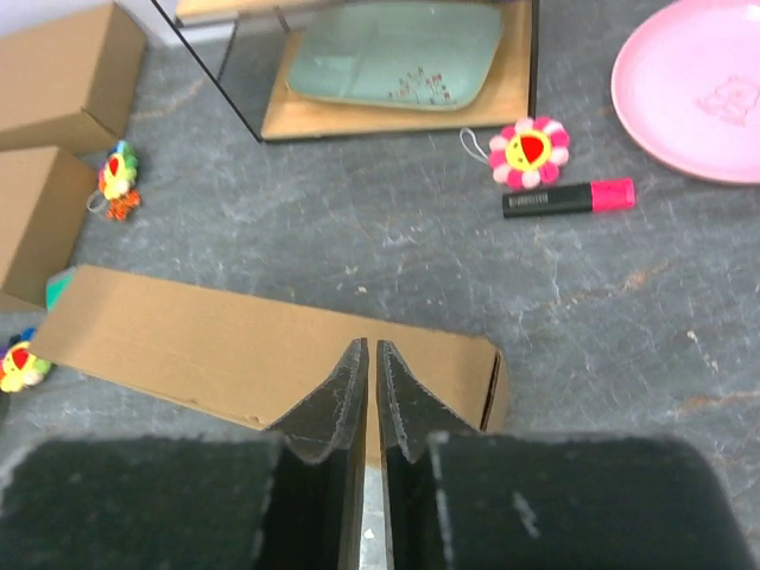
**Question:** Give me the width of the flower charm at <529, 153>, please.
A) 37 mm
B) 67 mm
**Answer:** B

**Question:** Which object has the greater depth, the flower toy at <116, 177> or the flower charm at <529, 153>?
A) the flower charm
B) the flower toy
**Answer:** B

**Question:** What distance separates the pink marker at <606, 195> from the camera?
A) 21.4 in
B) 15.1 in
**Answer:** B

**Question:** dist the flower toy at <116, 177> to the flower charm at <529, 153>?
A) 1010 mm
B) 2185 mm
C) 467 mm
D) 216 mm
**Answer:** C

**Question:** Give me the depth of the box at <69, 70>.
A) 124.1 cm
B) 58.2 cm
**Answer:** B

